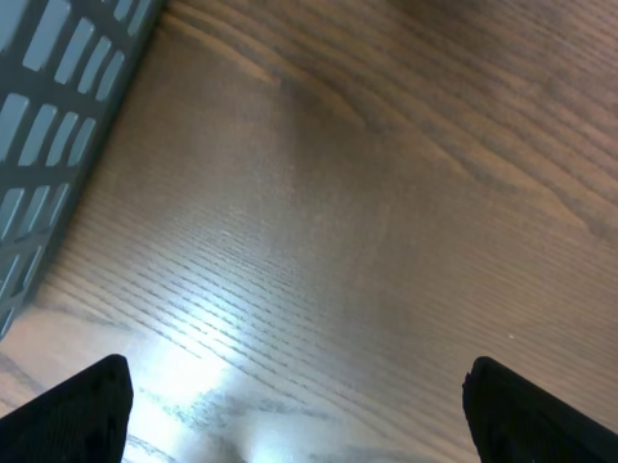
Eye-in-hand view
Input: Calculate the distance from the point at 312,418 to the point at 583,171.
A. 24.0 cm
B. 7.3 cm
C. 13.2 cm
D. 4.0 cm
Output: A
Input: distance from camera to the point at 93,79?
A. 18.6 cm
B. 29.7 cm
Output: A
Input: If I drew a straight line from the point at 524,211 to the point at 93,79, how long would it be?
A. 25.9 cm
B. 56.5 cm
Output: A
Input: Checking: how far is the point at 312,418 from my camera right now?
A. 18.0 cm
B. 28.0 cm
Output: B
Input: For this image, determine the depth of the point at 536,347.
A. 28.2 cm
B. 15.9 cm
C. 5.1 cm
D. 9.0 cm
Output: A
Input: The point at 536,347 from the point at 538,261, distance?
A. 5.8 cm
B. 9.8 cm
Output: A
